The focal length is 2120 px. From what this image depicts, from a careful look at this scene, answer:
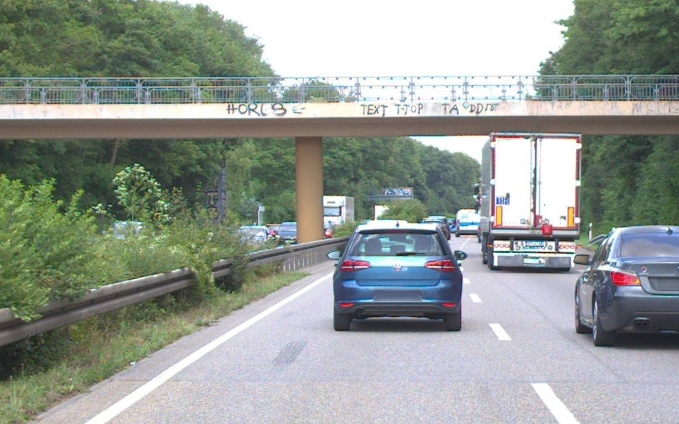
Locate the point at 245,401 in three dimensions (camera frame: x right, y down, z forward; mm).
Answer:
(-780, 1561, 17593)

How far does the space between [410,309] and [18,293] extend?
988cm

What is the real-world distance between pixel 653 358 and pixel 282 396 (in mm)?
6511

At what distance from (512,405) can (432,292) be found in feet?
30.9

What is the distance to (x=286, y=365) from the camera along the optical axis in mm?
21848

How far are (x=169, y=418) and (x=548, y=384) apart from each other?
15.6ft

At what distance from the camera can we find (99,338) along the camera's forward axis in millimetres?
23526

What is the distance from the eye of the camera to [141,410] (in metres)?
16.7

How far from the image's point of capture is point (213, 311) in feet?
106

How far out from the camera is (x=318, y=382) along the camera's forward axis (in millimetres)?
19622

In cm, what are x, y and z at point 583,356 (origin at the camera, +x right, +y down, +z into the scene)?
(273, 161, 2360)

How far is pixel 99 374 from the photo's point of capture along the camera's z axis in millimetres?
19408

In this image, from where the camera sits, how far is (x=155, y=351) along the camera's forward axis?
23.0 meters

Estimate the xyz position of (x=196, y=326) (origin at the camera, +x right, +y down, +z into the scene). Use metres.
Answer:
(-1.90, 1.51, 28.19)

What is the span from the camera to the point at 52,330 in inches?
752

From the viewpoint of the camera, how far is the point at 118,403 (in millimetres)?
17435

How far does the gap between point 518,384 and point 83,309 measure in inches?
181

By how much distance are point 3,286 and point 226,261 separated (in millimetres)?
15854
